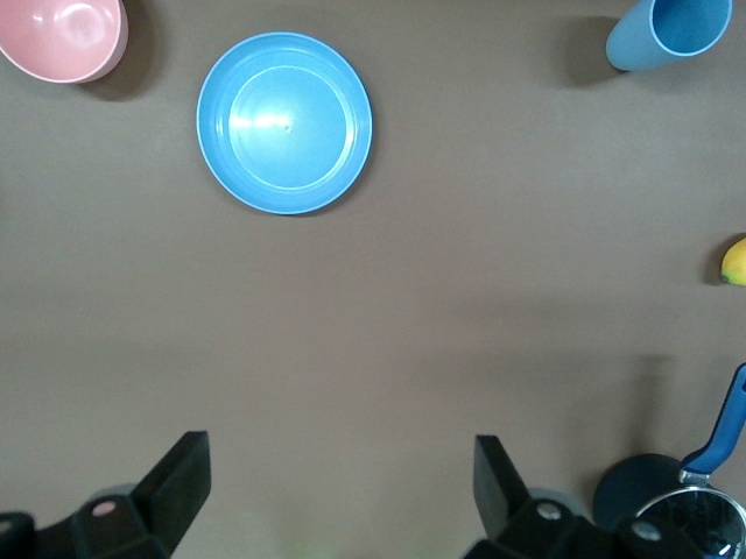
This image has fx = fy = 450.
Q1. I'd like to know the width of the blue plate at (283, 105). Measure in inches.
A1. 7.8

